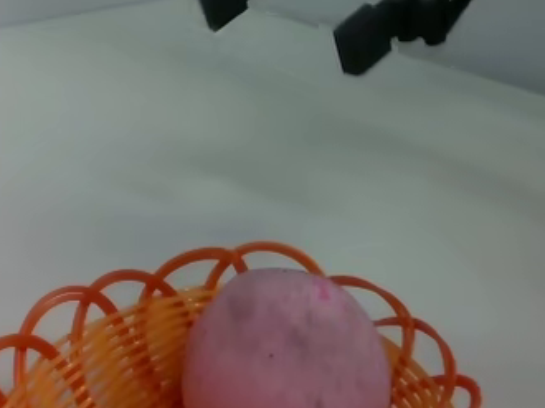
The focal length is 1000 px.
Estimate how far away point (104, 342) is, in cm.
31.3
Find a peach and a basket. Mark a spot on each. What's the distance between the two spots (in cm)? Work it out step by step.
Peach: pixel (288, 374), depth ≈ 28.4 cm
Basket: pixel (40, 402), depth ≈ 28.3 cm
Offset across the image ≈ 7.0 cm
Depth offset = 28.4 - 28.3 = 0.1 cm
Distance = √(offset across the image² + depth offset²) = √(7.0² + 0.1²) = 7.0 cm
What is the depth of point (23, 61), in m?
0.662
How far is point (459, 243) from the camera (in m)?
0.513
